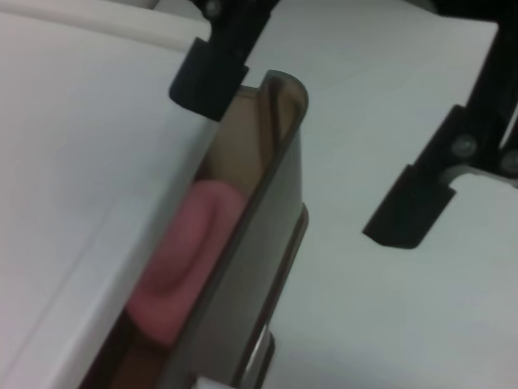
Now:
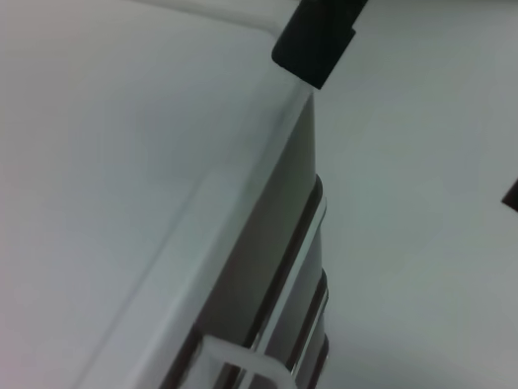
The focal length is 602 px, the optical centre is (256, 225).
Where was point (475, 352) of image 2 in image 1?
[410, 349]
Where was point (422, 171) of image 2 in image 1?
[361, 176]
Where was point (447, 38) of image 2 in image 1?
[384, 47]
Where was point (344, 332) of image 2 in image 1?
[288, 334]
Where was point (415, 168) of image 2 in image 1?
[355, 173]
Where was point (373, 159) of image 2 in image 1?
[315, 165]
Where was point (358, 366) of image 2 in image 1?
[301, 367]
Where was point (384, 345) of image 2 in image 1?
[325, 345]
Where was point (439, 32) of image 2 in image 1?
[377, 41]
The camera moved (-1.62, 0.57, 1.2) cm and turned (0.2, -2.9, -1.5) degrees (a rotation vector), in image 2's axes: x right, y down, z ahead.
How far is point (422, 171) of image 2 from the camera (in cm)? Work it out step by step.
Same point in image 1: (361, 176)
Lens distortion: small
Corrected for the turn = (361, 176) rotated by (-0.2, 2.9, 1.5) degrees = (394, 181)
Shift in x = 394 − 422 = -28 px
Pixels from centre = 394 − 256 = 138 px
Depth = (focal length × move right − pixels from centre × move ahead) ÷ shift = (602 × (-1.62) − 138 × 1.2) ÷ (-28) = (-975.24 − 165.6) ÷ (-28) = -1140.84 ÷ (-28) = 40.7 cm
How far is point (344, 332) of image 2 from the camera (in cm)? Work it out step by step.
Same point in image 1: (288, 334)
Lens distortion: small
Corrected for the turn = (288, 334) rotated by (-0.2, 2.9, 1.5) degrees = (316, 338)
Shift in x = 316 − 344 = -28 px
Pixels from centre = 316 − 256 = 60 px
Depth = (focal length × move right − pixels from centre × move ahead) ÷ shift = (602 × (-1.62) − 60 × 1.2) ÷ (-28) = (-975.24 − 72) ÷ (-28) = -1047.24 ÷ (-28) = 37.4 cm
